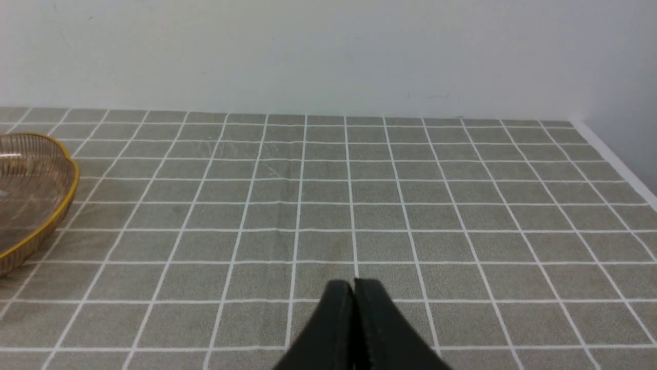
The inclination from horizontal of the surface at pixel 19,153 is 60 deg.
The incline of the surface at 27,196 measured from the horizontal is 6 deg.
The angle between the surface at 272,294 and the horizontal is 0 deg.
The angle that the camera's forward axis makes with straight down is 57 deg.
